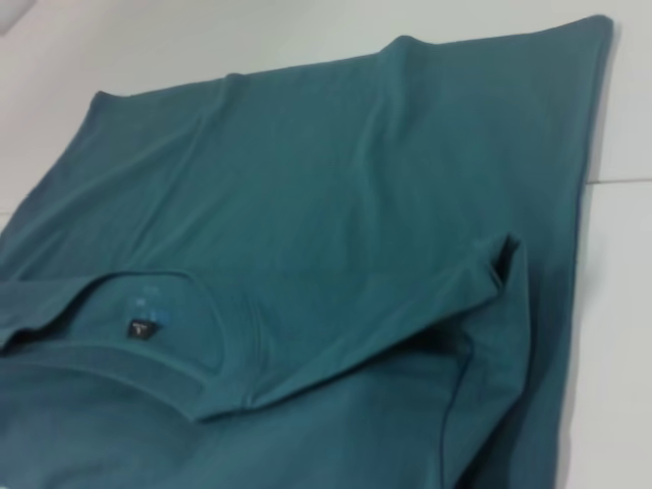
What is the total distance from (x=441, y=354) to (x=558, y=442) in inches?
2.68

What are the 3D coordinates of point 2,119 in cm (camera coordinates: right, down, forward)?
(-42.3, -16.2, 79.9)

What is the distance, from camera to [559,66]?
0.447 meters

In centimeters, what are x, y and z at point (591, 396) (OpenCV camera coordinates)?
(11.9, 7.0, 28.7)

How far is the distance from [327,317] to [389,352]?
2.24 inches

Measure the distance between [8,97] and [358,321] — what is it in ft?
2.314

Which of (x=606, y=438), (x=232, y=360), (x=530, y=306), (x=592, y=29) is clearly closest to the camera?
(x=606, y=438)

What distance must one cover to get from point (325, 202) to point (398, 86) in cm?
12.9

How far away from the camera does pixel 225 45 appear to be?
2.255ft

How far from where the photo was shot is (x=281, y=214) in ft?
1.495

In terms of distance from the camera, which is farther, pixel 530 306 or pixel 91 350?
pixel 91 350

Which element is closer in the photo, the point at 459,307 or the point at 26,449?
the point at 459,307

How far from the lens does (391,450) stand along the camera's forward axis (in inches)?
11.47

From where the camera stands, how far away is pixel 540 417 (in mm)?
287

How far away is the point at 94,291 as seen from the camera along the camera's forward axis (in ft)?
1.550

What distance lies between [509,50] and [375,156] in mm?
138

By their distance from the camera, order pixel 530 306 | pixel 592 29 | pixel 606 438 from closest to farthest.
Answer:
pixel 606 438, pixel 530 306, pixel 592 29

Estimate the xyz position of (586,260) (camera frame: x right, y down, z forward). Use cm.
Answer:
(13.7, 0.8, 33.6)

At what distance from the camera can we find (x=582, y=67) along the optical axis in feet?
1.432

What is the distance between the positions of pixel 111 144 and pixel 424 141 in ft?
1.130

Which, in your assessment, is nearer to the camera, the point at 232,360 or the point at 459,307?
the point at 459,307

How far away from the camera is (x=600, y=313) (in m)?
0.313

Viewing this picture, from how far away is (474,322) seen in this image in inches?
12.18
